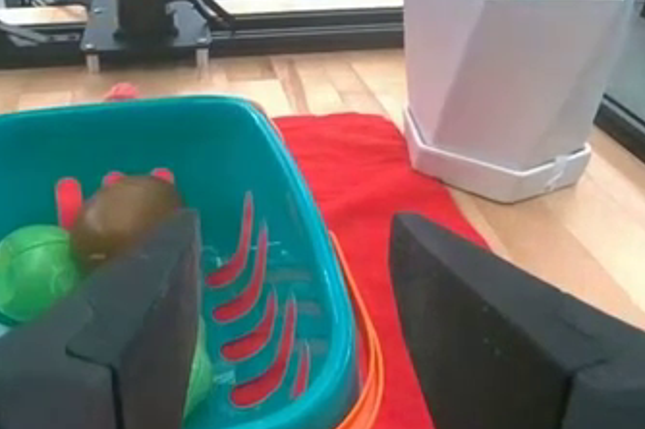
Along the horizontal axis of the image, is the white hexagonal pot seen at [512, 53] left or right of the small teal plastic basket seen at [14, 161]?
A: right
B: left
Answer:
A
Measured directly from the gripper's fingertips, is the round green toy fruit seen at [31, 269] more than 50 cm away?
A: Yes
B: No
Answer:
B
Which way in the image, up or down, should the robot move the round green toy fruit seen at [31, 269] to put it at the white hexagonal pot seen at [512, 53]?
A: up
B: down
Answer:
A
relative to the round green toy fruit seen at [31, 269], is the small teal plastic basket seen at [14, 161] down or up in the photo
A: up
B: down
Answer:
A
